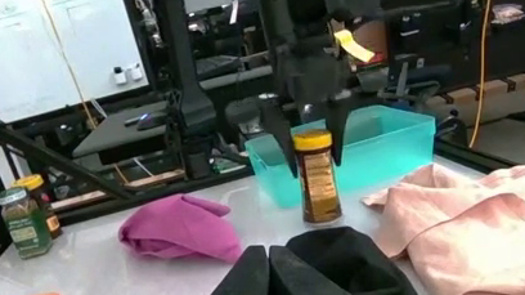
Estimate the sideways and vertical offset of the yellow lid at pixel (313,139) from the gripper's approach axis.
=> Right: 8.3 centimeters, down: 5.7 centimeters.
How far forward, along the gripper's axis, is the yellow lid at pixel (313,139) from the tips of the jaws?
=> Approx. 37.4 centimeters.
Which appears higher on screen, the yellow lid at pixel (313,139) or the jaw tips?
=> The yellow lid at pixel (313,139).
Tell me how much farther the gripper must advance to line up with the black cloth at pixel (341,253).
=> Approx. 20.4 centimeters.
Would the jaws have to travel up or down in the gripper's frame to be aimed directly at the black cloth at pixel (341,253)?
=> Down.
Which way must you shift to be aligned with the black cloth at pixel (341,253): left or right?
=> Right.
